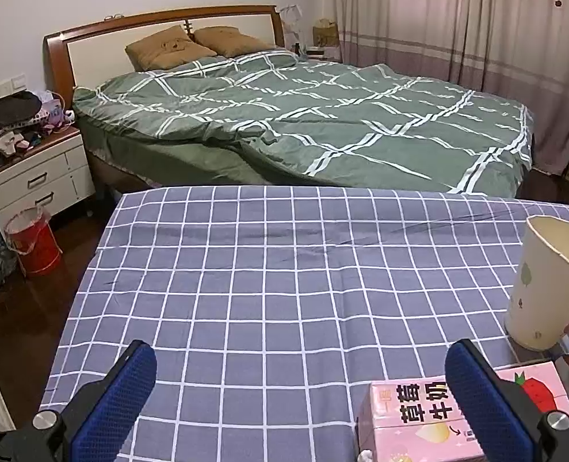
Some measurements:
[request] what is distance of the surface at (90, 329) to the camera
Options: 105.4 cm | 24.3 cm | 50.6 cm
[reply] 24.3 cm
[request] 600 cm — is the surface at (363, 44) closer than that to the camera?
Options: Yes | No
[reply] Yes
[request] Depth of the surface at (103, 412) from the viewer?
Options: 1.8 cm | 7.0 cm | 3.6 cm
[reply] 7.0 cm
